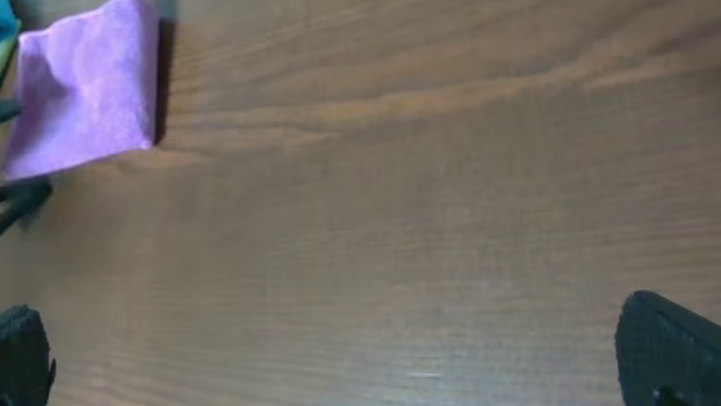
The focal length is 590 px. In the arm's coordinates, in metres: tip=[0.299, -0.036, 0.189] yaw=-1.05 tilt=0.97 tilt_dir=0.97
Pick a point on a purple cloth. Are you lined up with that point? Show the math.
Purple cloth: at (84, 93)
Spot straight below the gripper: (574, 369)
Offset right in the image ≈ -0.333 m
Offset up in the image ≈ 0.209 m
Image right, in the arm's axes = (cos(yaw), sin(yaw)) = (cos(-1.05), sin(-1.05)) = (0.498, -0.867)
Image up, in the arm's axes = (-sin(yaw), cos(yaw)) = (0.867, 0.498)
Move = offset right * image right + offset up * image up = -0.333 * (0.498, -0.867) + 0.209 * (0.867, 0.498) = (0.015, 0.393) m
New position = tip + move = (0.299, -0.036) + (0.015, 0.393) = (0.314, 0.357) m
Distance to move = sqrt(0.015^2 + 0.393^2) = 0.393 m
Lined up (within 0.02 m)? 0.393 >= 0.02, so no
